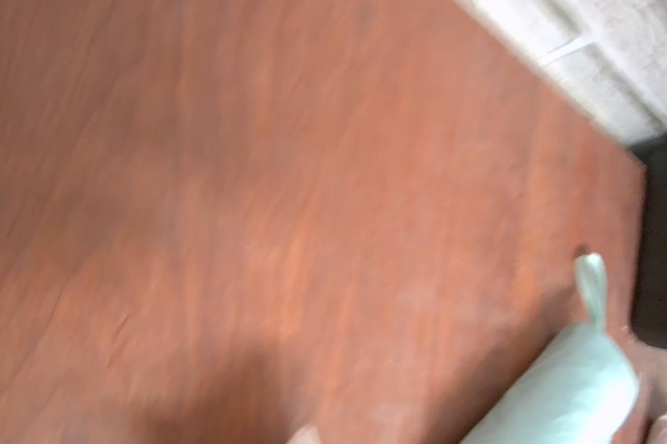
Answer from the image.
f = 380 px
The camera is 6.3 inches above the tabletop.
